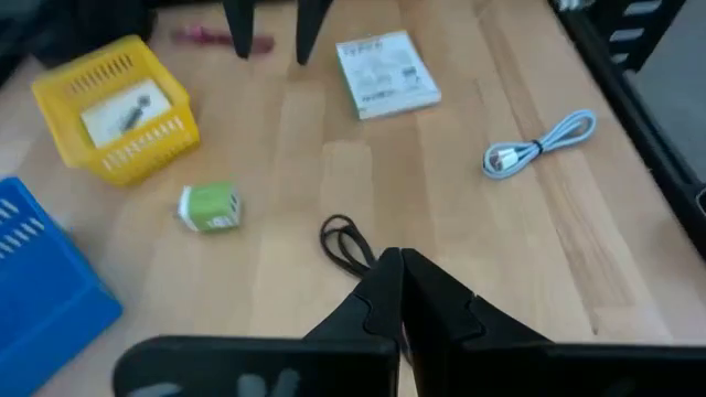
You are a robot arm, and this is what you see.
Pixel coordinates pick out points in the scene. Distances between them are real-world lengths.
### how far away is point <292, 318> from point <267, 122>
Don't use digits.
Two hundred eleven millimetres

### How far does point <242, 67> lie from the point of view of this shot? Don't use digits.
Four hundred thirty-seven millimetres

### How much is the distance from point <634, 199> to point <167, 24>? Don't use digits.
Six hundred five millimetres

### Which is more close to camera, point <267, 122> or point <167, 24>?
Point <267, 122>

### Estimate the depth separation of point <62, 107> relative to point <61, 266>. Don't use digits.
Sixty-eight millimetres

### What's the 3D distance point <62, 107> to point <242, 67>? Don't use digits.
One hundred ninety-one millimetres

### Give the depth of point <634, 199> relative to the camera. Don't use digits.
Two hundred eighty-seven millimetres

### Looking at this photo, what's the depth of point <292, 318>? Don't use digits.
Two hundred fifty-seven millimetres

